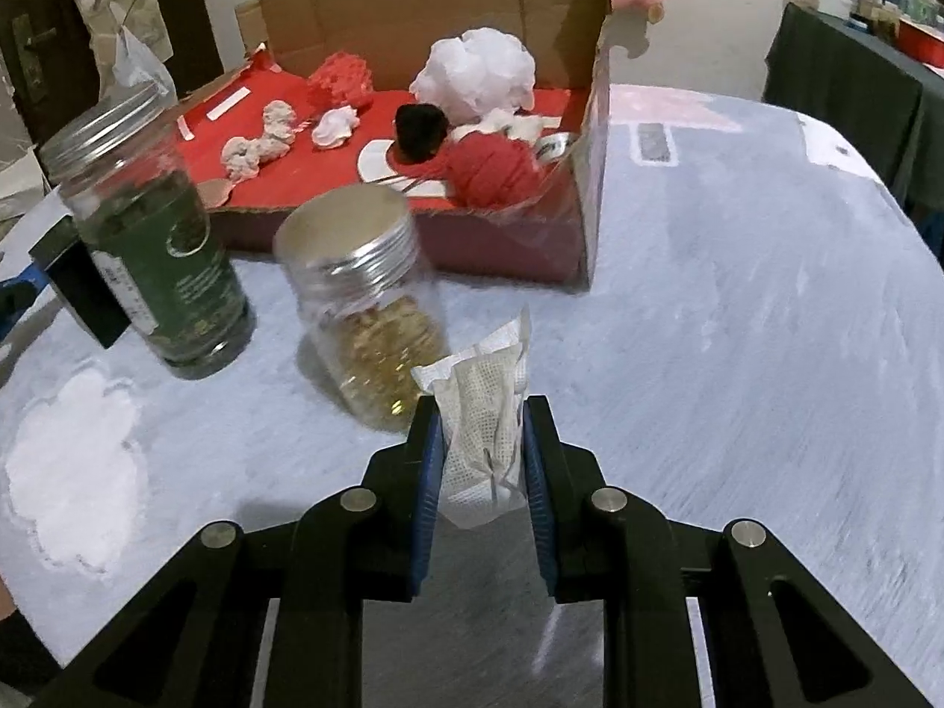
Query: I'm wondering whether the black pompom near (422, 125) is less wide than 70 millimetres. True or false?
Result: True
